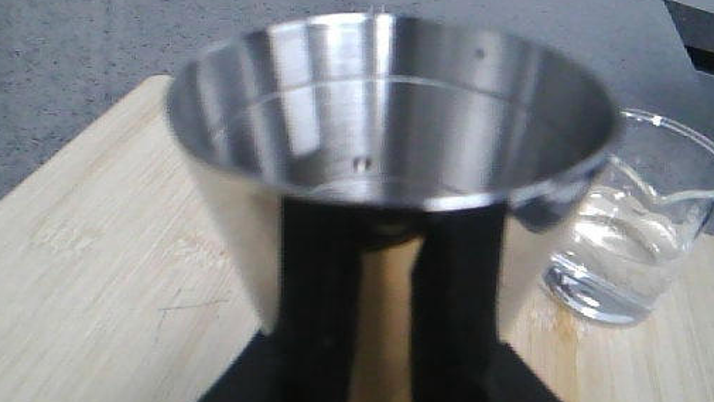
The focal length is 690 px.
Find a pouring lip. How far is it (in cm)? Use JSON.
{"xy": [513, 194], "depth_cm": 6.2}
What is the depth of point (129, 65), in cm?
35.9
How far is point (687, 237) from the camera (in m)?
0.228
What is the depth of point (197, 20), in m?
0.425
